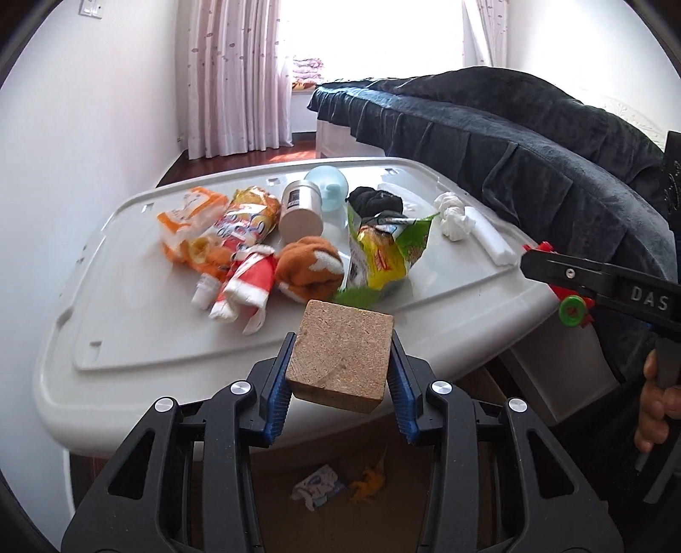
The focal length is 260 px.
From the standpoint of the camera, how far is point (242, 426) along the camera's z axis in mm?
61

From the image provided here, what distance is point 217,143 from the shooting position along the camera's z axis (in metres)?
1.606

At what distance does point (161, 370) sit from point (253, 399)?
5.51 inches

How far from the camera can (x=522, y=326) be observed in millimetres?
209

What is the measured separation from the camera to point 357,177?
1.455 ft

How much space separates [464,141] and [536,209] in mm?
194

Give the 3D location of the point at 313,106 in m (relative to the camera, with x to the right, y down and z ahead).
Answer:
(-0.159, -0.925, 1.197)

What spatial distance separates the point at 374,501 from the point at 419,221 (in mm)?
453

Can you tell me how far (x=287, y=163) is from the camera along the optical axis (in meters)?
0.460

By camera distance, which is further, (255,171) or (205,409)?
(255,171)

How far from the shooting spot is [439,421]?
2.53 inches

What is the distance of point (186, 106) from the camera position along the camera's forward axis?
1.347 metres

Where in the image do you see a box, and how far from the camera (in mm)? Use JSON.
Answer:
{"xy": [490, 391], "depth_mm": 217}

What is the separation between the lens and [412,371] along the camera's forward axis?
0.280 ft

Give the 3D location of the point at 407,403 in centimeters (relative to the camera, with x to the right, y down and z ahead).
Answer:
(2.0, 3.9, 7.2)

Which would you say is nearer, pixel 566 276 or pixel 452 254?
pixel 566 276

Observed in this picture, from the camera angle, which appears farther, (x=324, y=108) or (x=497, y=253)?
(x=324, y=108)

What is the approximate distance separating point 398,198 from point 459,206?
9.7 centimetres
